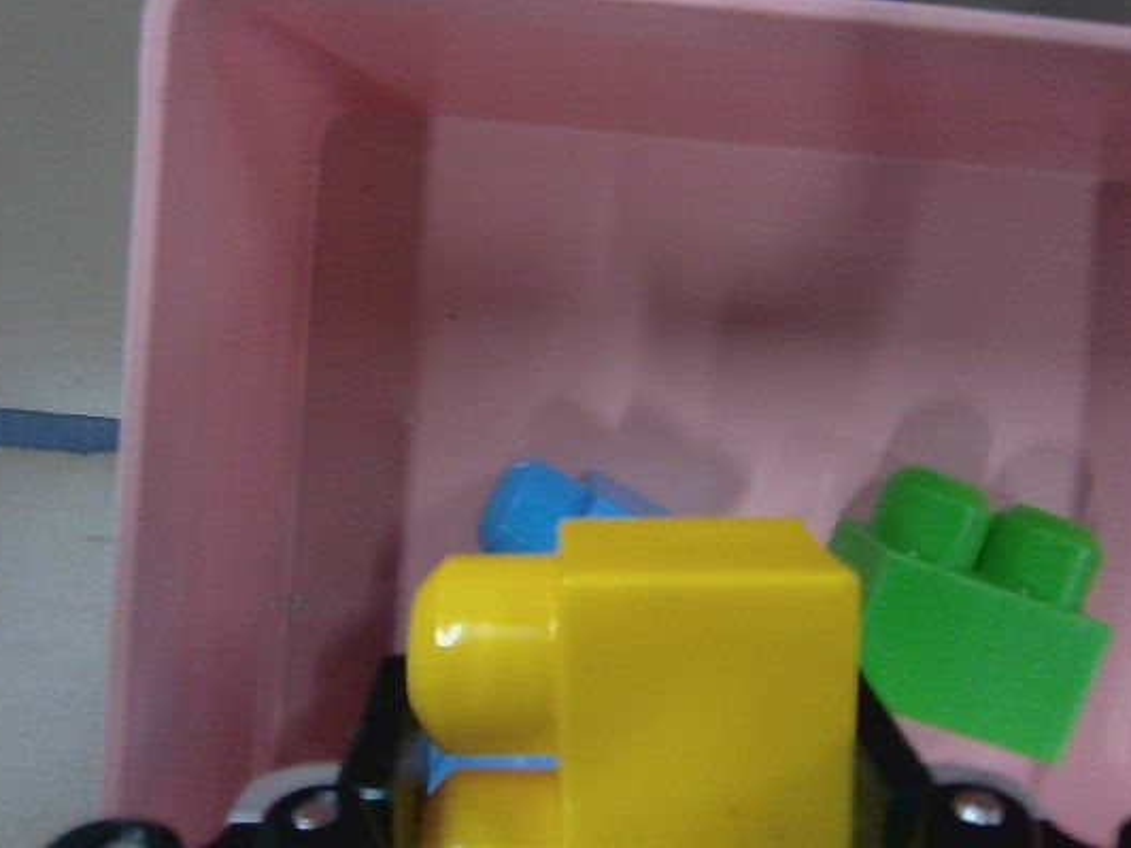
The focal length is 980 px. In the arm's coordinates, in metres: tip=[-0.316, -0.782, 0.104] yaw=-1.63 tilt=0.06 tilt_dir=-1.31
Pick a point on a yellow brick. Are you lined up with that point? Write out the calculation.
Yellow brick: at (653, 679)
Going straight down, the gripper lands at: (628, 694)
Gap right in the image ≈ 0.000 m
Gap up in the image ≈ 0.015 m
Image right, in the arm's axes = (cos(yaw), sin(yaw)) = (cos(-1.63), sin(-1.63)) = (-0.059, -0.998)
Image up, in the arm's axes = (-sin(yaw), cos(yaw)) = (0.998, -0.059)
Move = gap right × image right + gap up × image up = 0.000 × (-0.059, -0.998) + 0.015 × (0.998, -0.059) = (0.015, -0.001) m
Target = tip + move = (-0.316, -0.782) + (0.015, -0.001) = (-0.301, -0.783) m
Distance to move = √(0.015² + (-0.001)²) = 0.015 m
Lined up (within 0.02 m)? 0.015 < 0.02, so yes
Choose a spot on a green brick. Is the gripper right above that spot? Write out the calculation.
Green brick: at (972, 615)
Going straight down, the gripper lands at: (628, 694)
Gap right in the image ≈ 0.092 m
Gap up in the image ≈ -0.015 m (as if seen from straight overhead; perspective puts the point's pixel above the landing spot)
Image right, in the arm's axes = (cos(yaw), sin(yaw)) = (cos(-1.63), sin(-1.63)) = (-0.059, -0.998)
Image up, in the arm's axes = (-sin(yaw), cos(yaw)) = (0.998, -0.059)
Move = gap right × image right + gap up × image up = 0.092 × (-0.059, -0.998) + (-0.015) × (0.998, -0.059) = (-0.020, -0.091) m
Target = tip + move = (-0.316, -0.782) + (-0.020, -0.091) = (-0.336, -0.873) m
Distance to move = √((-0.020)² + (-0.091)²) = 0.093 m
Lined up (within 0.02 m)? 0.093 ≥ 0.02, so no
